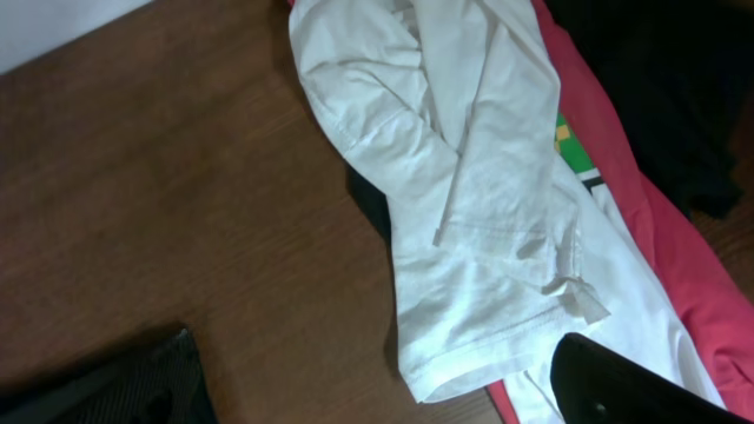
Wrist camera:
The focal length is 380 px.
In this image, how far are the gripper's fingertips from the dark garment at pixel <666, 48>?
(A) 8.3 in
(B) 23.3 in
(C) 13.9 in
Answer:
(C)
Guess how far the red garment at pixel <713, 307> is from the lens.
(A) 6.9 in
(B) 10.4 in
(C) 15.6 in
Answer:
(B)
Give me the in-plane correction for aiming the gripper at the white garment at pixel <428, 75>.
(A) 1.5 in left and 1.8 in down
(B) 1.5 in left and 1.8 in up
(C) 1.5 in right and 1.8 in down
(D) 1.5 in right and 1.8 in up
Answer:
(D)
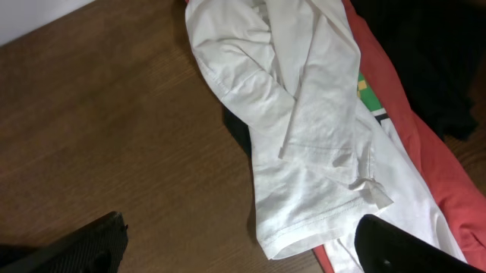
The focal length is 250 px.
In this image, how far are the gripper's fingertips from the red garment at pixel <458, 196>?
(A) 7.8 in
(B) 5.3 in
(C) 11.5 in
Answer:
(C)
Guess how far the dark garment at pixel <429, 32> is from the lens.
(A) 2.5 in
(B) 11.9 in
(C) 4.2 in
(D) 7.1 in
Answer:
(B)
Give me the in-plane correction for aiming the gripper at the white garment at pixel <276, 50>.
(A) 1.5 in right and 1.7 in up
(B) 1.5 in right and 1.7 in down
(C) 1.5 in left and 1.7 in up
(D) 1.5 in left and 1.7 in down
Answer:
(A)
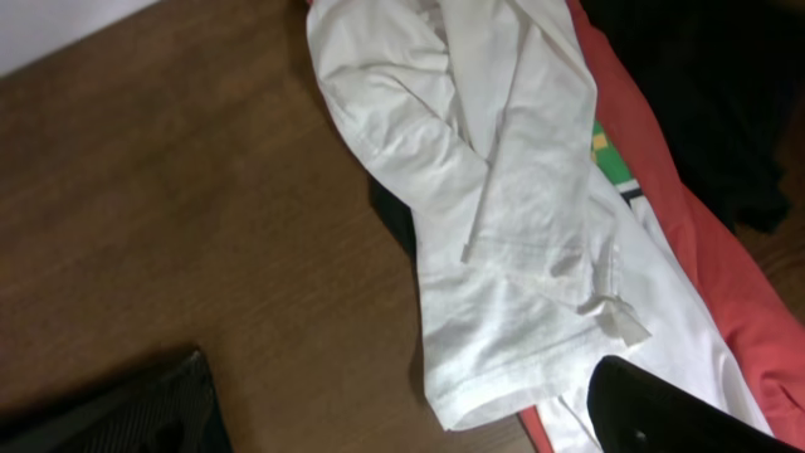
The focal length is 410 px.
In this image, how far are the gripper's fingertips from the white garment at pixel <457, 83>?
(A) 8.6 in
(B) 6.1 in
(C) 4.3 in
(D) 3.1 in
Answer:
(A)
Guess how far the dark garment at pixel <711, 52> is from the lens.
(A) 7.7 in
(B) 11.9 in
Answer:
(B)
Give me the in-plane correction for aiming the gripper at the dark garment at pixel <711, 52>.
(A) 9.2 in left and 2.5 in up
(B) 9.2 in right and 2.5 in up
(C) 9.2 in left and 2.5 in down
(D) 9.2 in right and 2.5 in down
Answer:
(B)
